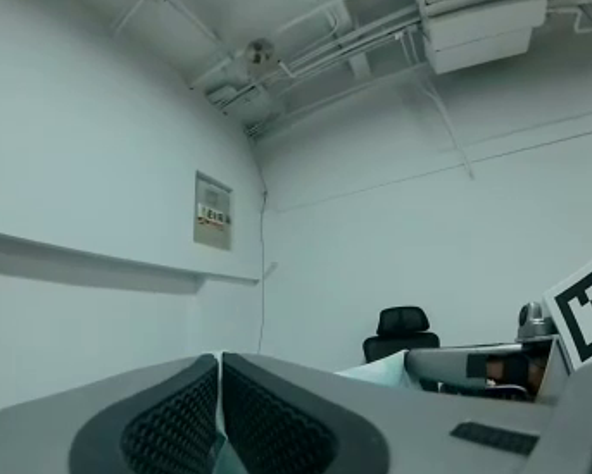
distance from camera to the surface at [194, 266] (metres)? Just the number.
1.513
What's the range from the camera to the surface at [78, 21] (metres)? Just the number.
0.861
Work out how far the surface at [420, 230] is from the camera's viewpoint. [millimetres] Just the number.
1896
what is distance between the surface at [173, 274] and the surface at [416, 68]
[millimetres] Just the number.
2496
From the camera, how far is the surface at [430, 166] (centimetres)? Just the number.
194.5
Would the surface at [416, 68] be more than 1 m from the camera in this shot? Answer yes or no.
yes
